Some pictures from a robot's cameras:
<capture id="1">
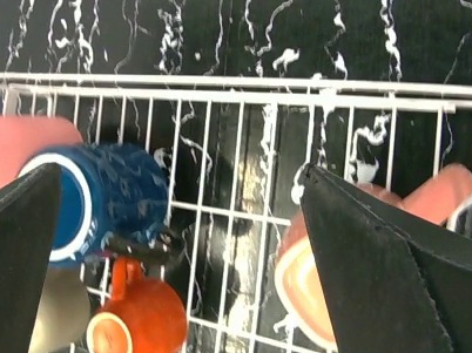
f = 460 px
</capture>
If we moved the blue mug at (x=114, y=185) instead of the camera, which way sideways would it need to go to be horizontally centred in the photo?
right

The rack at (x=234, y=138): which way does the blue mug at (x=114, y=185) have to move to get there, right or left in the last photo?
right

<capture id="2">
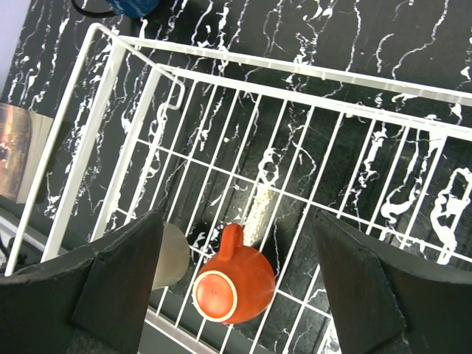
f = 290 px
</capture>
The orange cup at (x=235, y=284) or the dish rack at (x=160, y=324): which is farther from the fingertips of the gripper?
the dish rack

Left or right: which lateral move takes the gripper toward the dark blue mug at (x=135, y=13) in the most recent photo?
left

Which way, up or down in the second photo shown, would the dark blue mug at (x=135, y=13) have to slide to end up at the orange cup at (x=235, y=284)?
down

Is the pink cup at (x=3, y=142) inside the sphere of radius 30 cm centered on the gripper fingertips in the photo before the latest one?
yes

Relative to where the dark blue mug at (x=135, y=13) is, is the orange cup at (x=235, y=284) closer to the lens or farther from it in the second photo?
closer

